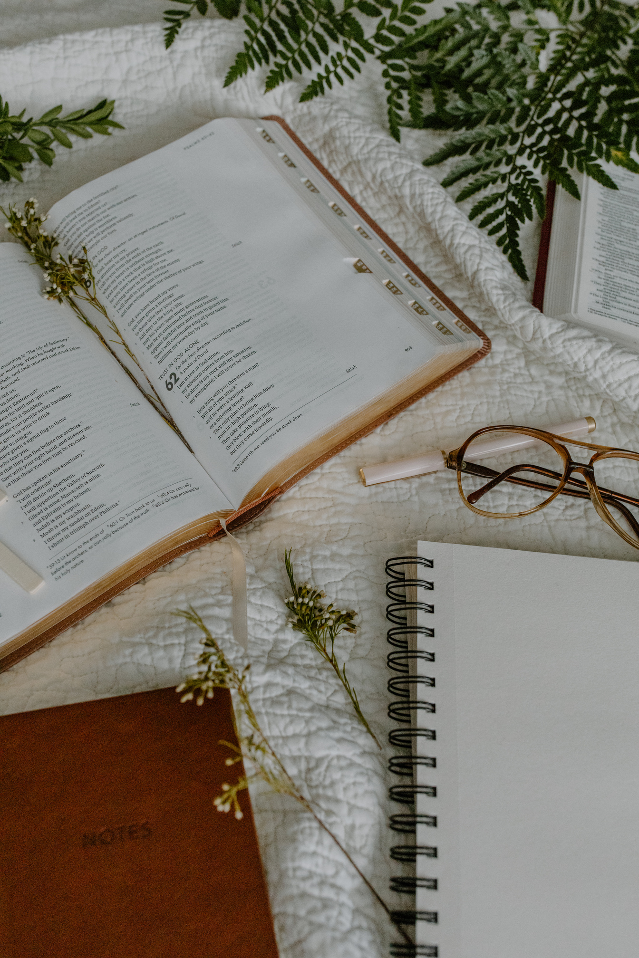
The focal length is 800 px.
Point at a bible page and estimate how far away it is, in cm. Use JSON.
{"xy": [240, 300], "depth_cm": 45.9}
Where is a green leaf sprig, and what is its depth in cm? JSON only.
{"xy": [251, 742], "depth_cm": 35.1}
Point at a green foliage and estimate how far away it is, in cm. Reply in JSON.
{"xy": [322, 629], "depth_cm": 39.8}
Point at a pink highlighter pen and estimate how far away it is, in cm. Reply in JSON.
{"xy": [478, 452], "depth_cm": 44.5}
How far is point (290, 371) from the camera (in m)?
0.439
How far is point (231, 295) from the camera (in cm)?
46.0
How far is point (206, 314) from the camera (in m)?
0.453
